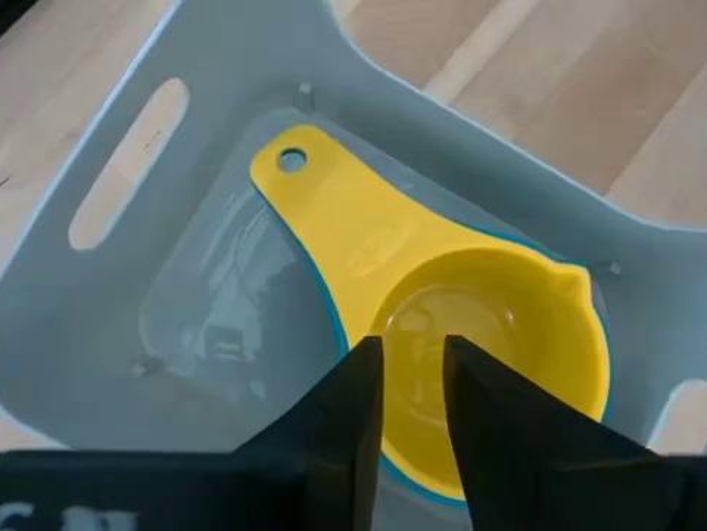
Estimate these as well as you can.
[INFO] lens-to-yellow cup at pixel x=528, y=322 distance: 16.9 cm
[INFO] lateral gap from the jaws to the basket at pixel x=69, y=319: 10.2 cm to the left
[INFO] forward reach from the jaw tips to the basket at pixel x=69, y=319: 3.6 cm
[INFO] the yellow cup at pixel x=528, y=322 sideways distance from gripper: 4.7 cm to the right
